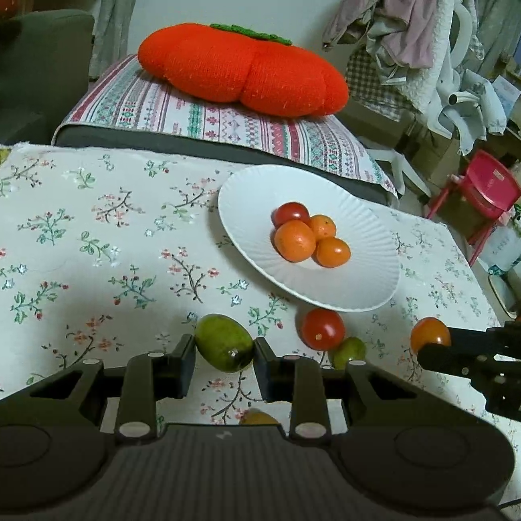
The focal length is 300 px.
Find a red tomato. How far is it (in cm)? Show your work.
Location: (322, 329)
Edge pixels: (318, 351), (326, 309)
Span in the image = √((326 − 318)² + (351 − 309)²) = 43 px
Physical span ≈ 3.6 cm
Depth = focal length × physical span / span in the image = 300 × 3.6 / 43 = 25.1 cm
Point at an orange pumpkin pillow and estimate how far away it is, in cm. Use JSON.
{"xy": [243, 76], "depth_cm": 33.4}
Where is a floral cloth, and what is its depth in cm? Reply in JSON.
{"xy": [71, 256], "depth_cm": 24.3}
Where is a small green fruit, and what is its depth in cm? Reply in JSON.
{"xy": [351, 350], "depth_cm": 23.3}
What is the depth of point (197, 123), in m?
0.368
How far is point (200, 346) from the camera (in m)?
0.146
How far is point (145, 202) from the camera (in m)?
0.309
